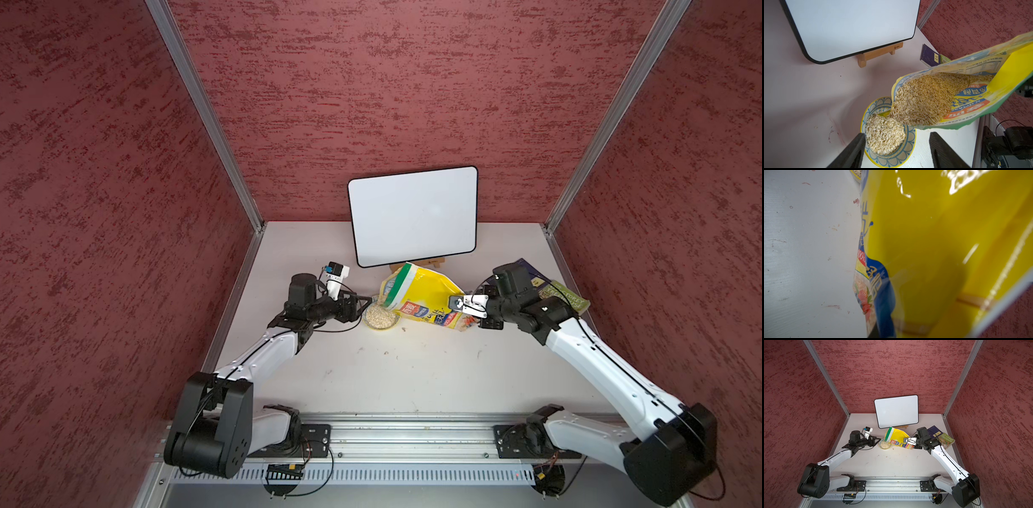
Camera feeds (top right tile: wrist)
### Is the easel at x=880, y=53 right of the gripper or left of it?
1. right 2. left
2

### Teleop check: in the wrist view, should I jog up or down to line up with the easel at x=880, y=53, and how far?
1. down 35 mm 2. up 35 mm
2

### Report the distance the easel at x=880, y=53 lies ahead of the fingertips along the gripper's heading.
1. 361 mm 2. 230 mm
2

